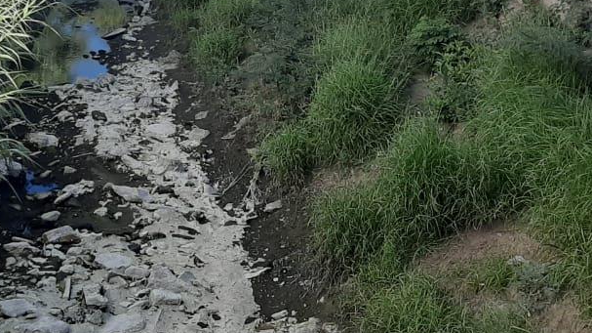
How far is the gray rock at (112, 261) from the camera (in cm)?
474.6
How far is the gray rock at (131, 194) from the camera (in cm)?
549.6
